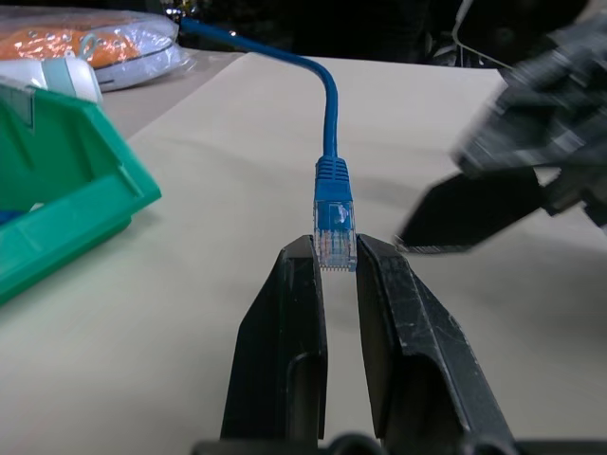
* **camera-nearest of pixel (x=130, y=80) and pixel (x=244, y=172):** pixel (x=244, y=172)
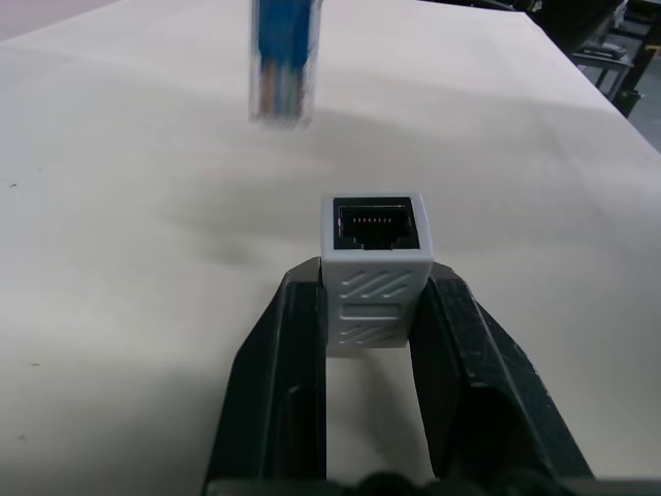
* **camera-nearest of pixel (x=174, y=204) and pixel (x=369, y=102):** pixel (x=174, y=204)
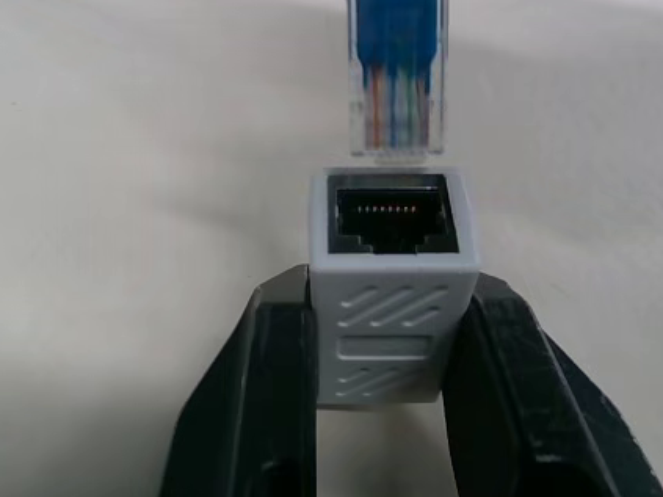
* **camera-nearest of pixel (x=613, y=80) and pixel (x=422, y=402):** pixel (x=422, y=402)
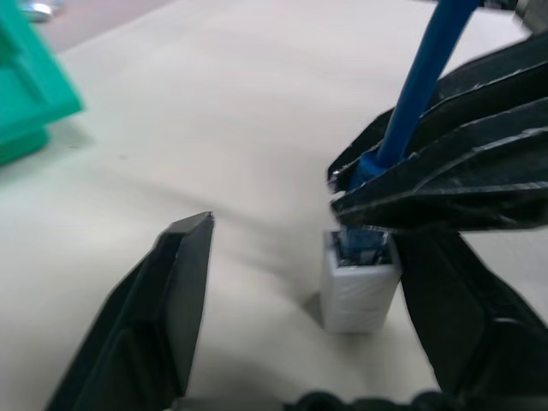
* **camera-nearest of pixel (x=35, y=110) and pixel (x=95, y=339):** pixel (x=95, y=339)
